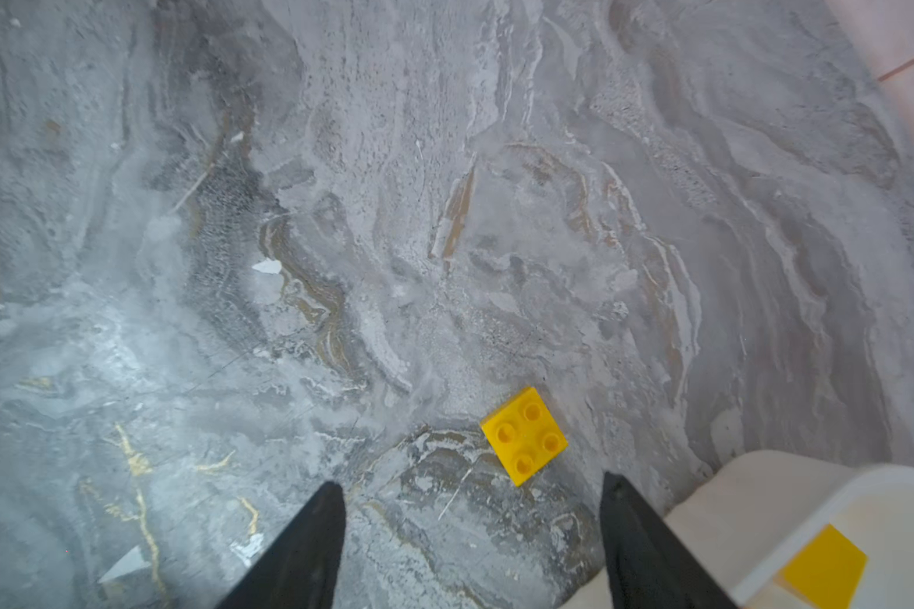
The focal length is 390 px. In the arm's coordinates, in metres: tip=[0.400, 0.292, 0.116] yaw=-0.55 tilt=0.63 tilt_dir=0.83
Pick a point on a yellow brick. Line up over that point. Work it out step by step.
Yellow brick: at (821, 574)
Where the gripper would land: (434, 419)
Error right in the picture ~ 0.173 m
Error up in the picture ~ -0.062 m
Picture right, in the arm's axes = (cos(yaw), sin(yaw)) = (cos(-0.55), sin(-0.55)) = (0.853, -0.523)
Picture up, in the arm's axes = (-sin(yaw), cos(yaw)) = (0.523, 0.853)
Move = error right * picture right + error up * picture up = 0.173 * (0.853, -0.523) + (-0.062) * (0.523, 0.853) = (0.115, -0.143) m
Goal = tip + move = (0.400, 0.292) + (0.115, -0.143) = (0.515, 0.149) m
Length of the move = sqrt(0.115**2 + (-0.143)**2) = 0.184 m
Lined up to begin with (within 0.02 m)? 0.184 >= 0.02, so no
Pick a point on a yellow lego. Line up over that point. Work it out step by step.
Yellow lego: at (526, 439)
Where the gripper would land: (434, 419)
Error right in the picture ~ 0.044 m
Error up in the picture ~ -0.008 m
Picture right, in the arm's axes = (cos(yaw), sin(yaw)) = (cos(-0.55), sin(-0.55)) = (0.853, -0.523)
Picture up, in the arm's axes = (-sin(yaw), cos(yaw)) = (0.523, 0.853)
Move = error right * picture right + error up * picture up = 0.044 * (0.853, -0.523) + (-0.008) * (0.523, 0.853) = (0.033, -0.030) m
Goal = tip + move = (0.400, 0.292) + (0.033, -0.030) = (0.433, 0.262) m
Length of the move = sqrt(0.033**2 + (-0.030)**2) = 0.045 m
Lined up to begin with (within 0.02 m)? 0.045 >= 0.02, so no
